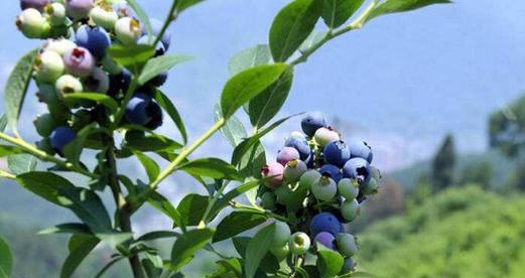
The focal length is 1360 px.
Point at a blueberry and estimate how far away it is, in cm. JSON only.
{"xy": [93, 39], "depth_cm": 54.3}
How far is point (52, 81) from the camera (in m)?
0.54
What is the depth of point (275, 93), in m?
0.61
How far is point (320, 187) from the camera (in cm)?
63.4
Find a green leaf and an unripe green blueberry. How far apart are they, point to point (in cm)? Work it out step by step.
Green leaf: pixel (18, 88), depth ≈ 54.9 cm
Unripe green blueberry: pixel (32, 24), depth ≈ 56.0 cm
Offset in the image plane ≈ 2.7 cm
Depth offset = 56.0 - 54.9 = 1.1 cm
Distance = √(offset in the image plane² + depth offset²) = √(2.7² + 1.1²) = 2.9 cm
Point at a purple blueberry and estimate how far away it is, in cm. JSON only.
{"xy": [324, 224], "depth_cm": 63.6}
